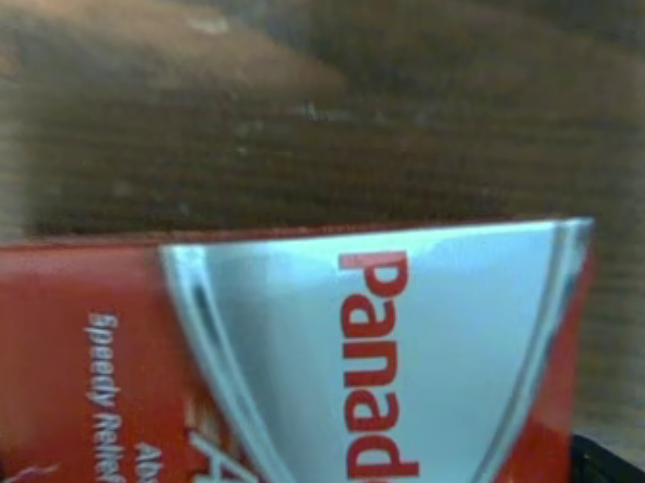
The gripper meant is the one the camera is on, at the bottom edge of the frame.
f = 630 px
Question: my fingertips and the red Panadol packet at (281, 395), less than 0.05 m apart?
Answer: yes

